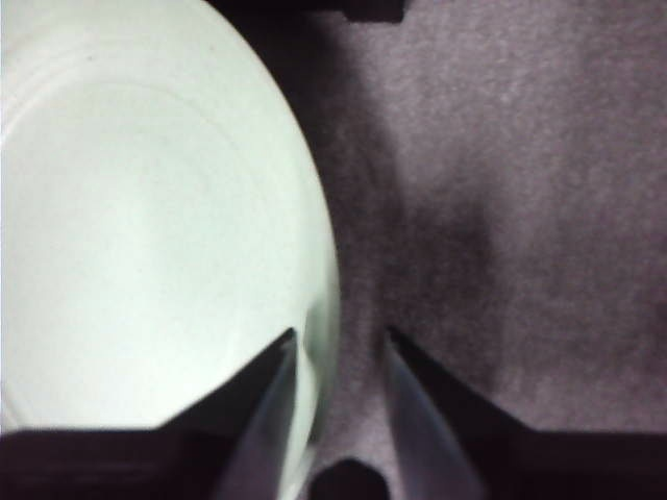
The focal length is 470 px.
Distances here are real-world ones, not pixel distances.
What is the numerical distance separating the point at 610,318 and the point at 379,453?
0.248 ft

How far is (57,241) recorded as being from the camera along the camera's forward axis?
0.164m

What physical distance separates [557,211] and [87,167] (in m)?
0.146

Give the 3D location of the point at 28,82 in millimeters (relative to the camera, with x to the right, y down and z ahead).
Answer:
(-107, -57, 161)

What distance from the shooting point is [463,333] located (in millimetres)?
132

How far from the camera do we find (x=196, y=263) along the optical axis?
14.8 centimetres

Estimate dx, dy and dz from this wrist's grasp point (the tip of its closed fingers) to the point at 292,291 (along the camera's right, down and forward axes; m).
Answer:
(-0.014, -0.013, 0.004)

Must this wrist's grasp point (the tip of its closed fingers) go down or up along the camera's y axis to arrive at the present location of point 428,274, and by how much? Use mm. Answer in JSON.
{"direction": "up", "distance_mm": 18}

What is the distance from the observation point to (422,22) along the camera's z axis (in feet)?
0.439

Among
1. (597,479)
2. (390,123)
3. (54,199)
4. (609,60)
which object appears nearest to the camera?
(597,479)

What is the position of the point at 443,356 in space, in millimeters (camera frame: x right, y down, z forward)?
(29, 31, 135)

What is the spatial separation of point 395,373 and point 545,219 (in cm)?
5.7

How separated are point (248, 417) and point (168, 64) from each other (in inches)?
4.25

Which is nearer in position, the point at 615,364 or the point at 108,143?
the point at 615,364

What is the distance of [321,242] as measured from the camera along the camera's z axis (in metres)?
0.132

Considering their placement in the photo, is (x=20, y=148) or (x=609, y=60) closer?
(x=609, y=60)

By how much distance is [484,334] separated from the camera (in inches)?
5.13

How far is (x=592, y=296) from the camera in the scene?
4.71 inches

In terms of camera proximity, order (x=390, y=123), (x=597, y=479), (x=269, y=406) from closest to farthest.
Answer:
(x=597, y=479) < (x=269, y=406) < (x=390, y=123)

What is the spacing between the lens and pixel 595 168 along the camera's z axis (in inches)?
4.66

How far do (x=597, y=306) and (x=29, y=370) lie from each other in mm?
187

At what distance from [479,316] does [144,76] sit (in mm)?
124

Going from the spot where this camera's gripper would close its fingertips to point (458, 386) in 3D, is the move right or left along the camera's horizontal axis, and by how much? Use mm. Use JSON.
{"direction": "right", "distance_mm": 24}

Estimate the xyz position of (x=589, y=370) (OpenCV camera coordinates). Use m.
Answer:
(0.063, 0.031, 0.120)

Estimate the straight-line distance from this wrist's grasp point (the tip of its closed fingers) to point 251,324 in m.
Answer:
0.029

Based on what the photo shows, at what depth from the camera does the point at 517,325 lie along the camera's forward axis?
0.127m
